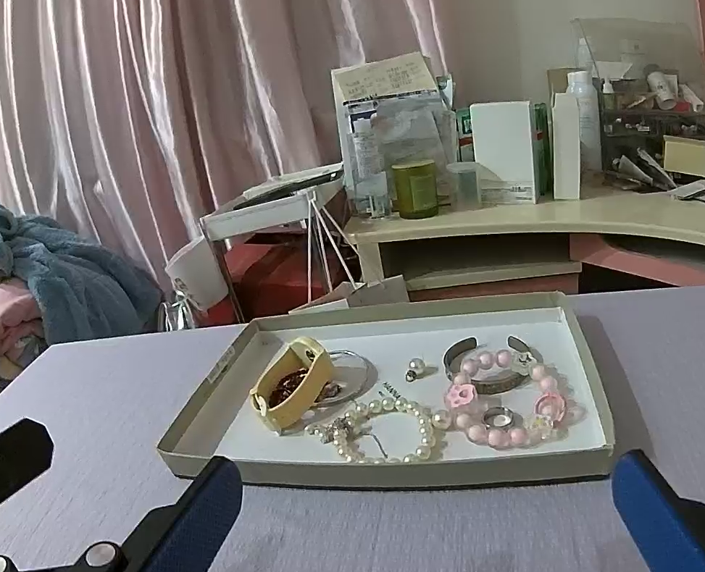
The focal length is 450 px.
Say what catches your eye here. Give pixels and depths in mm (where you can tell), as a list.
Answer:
- small earring [414,369]: 340 mm
- metal cuff [486,369]: 327 mm
- shallow grey cardboard tray [197,430]: 323 mm
- curved desk [574,220]: 652 mm
- pink curtain [176,40]: 955 mm
- pink bead bracelet [514,405]

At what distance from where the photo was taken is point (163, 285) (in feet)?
4.129

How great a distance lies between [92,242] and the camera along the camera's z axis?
1.182m

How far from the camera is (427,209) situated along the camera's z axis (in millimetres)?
761

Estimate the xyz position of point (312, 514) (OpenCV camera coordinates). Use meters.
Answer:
(-0.027, 0.133, 0.238)

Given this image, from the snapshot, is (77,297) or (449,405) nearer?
(449,405)

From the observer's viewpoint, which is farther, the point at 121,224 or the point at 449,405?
the point at 121,224

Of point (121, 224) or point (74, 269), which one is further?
point (121, 224)

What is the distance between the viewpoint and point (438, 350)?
367 mm

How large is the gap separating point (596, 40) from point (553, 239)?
55.4 cm

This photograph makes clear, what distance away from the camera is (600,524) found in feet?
0.583

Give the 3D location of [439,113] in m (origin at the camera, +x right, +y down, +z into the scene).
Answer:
(0.147, -0.316, 0.759)

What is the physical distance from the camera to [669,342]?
0.965 ft

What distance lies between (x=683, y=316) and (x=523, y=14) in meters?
0.900

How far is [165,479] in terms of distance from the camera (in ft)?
0.955

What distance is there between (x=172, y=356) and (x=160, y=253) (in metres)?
0.834

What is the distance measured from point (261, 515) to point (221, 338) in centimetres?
27.2

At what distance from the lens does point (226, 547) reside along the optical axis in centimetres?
22.6
